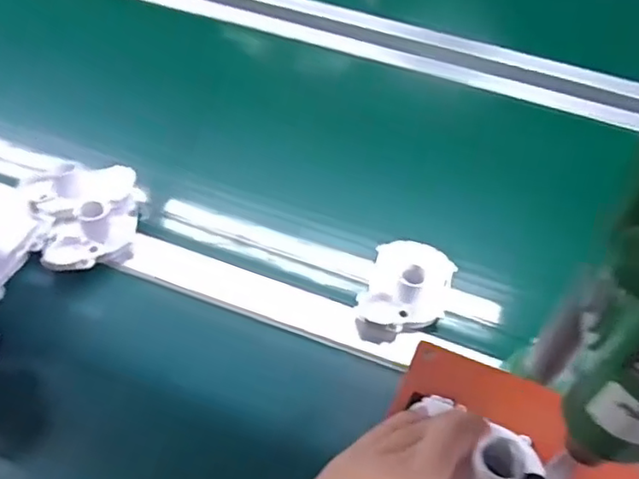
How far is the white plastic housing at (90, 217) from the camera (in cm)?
54.7
